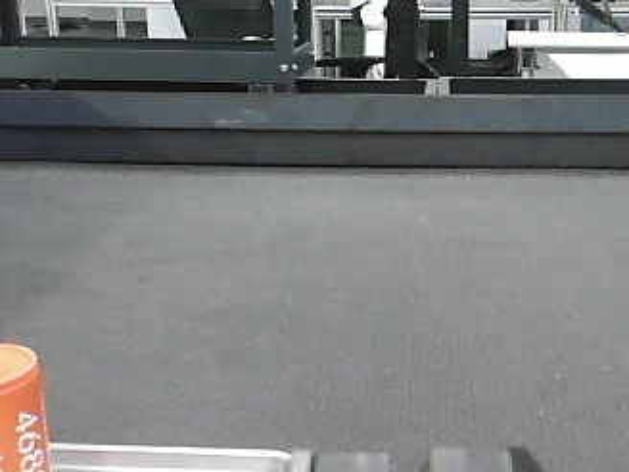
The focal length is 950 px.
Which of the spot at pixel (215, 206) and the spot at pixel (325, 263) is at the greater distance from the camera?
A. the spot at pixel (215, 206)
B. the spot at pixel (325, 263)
A. the spot at pixel (215, 206)
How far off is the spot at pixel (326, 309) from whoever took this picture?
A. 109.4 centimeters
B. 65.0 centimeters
B. 65.0 centimeters
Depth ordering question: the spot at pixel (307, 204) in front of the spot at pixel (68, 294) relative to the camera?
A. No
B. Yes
A. No
